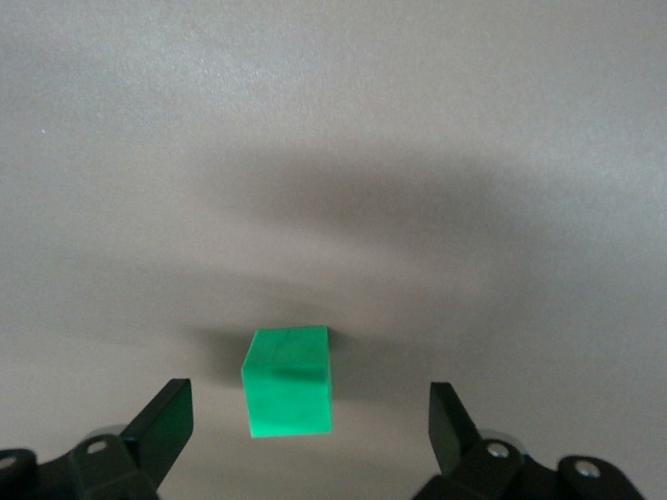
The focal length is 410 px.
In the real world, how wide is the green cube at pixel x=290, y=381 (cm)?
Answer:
3.4
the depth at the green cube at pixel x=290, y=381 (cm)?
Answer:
15.7
